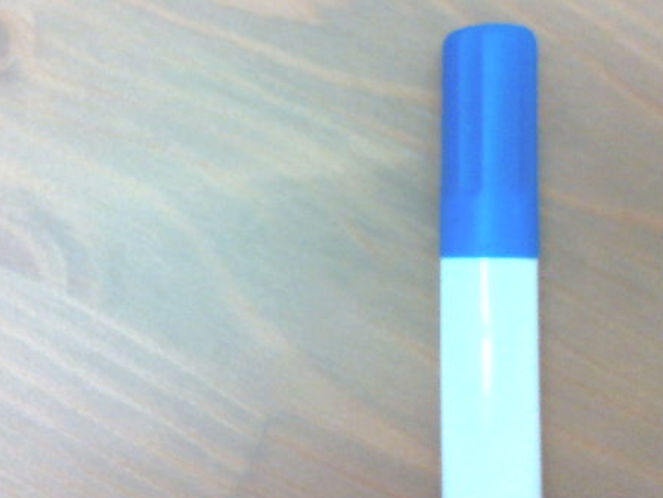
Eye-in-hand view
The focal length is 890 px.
What depth does the camera see the marker seen at (492, 312) at? Answer: About 0.139 m
What depth does the camera see the spot at pixel (201, 161) at? Answer: About 0.153 m
What depth does the camera see the spot at pixel (331, 161) at? Answer: About 0.154 m
What depth does the camera see the spot at pixel (533, 127) at? Answer: About 0.143 m
What depth does the camera see the spot at pixel (496, 83) at? Answer: About 0.140 m
What depth does the camera see the spot at pixel (545, 439) at? Answer: About 0.159 m
Depth estimate for the spot at pixel (662, 256), please. Answer: About 0.159 m
